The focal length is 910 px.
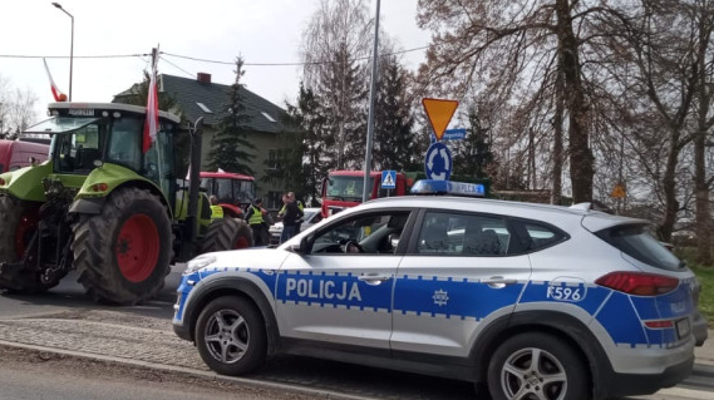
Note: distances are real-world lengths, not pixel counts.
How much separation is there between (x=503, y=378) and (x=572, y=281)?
2.95 ft

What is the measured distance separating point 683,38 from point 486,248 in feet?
66.0

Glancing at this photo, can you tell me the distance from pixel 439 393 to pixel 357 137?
42.8 metres

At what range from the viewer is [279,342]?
800cm

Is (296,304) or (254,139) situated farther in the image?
(254,139)

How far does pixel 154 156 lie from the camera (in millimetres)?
14193

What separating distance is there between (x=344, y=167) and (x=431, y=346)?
4255 centimetres

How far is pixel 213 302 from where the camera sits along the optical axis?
829 centimetres

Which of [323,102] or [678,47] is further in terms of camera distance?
[323,102]

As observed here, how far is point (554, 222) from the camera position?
23.5 ft

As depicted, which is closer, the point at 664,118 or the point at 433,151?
the point at 433,151

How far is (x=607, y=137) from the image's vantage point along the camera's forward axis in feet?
78.9

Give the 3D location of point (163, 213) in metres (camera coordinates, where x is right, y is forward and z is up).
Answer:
(-2.87, 13.31, -0.20)

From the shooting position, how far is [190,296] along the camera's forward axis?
8.43 metres

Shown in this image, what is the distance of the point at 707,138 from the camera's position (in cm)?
3585

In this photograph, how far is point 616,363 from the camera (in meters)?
6.62

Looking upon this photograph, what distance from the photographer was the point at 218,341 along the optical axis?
823cm

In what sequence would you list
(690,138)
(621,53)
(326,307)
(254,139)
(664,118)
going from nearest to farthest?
(326,307)
(621,53)
(664,118)
(690,138)
(254,139)

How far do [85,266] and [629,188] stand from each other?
2121 centimetres

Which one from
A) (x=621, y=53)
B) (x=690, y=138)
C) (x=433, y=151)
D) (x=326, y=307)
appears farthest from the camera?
(x=690, y=138)

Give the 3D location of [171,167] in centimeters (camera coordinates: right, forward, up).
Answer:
(-302, 1463, 53)

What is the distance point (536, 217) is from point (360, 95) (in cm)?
4248

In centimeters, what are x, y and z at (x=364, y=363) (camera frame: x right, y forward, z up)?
(6, 763, -137)
